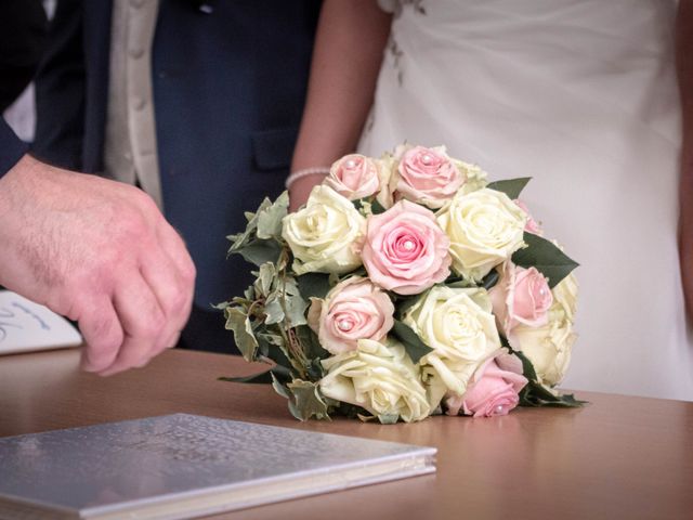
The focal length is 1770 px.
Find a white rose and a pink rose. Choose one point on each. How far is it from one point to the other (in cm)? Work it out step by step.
White rose: at (454, 336), depth ≈ 115.6 cm
Pink rose: at (406, 249), depth ≈ 116.4 cm
Difference across the image ≈ 6.4 cm
Depth difference = 116.4 − 115.6 = 0.8 cm
Total distance = √(difference across the image² + depth difference²) = √(6.4² + 0.8²) = 6.4 cm
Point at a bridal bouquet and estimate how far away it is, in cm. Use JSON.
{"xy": [404, 295], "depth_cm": 117.7}
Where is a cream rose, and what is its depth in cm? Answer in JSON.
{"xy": [551, 336], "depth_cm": 121.8}
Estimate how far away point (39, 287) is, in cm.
106.3
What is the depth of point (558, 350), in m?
1.211
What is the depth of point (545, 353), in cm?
121.0
